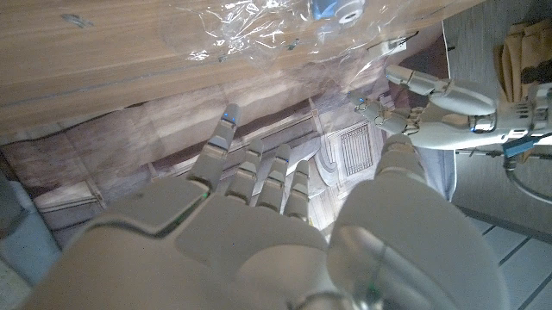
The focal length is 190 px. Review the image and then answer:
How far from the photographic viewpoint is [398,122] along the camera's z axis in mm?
284

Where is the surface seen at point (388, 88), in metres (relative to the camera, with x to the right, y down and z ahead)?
(0.514, -0.321, 0.905)

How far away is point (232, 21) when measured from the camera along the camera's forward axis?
0.27 m

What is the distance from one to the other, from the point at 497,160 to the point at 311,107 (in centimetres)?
185.8

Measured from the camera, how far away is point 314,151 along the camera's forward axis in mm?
784

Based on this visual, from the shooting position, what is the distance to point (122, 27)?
208mm

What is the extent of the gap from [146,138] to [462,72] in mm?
2267

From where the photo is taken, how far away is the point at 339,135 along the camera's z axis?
807 millimetres

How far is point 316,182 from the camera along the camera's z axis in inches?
32.73

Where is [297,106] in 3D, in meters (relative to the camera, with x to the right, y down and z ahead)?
(0.071, -0.199, 0.744)

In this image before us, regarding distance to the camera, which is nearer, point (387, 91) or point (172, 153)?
point (172, 153)

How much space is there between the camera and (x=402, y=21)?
21.42 inches

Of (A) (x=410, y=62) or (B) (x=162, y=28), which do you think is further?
(A) (x=410, y=62)

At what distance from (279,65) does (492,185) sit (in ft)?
7.04

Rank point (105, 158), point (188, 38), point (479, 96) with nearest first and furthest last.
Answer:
point (479, 96)
point (188, 38)
point (105, 158)

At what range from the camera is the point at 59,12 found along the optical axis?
0.16 meters

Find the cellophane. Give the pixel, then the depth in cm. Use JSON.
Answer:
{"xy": [258, 26], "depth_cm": 29.9}

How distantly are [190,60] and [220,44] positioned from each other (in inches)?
3.07
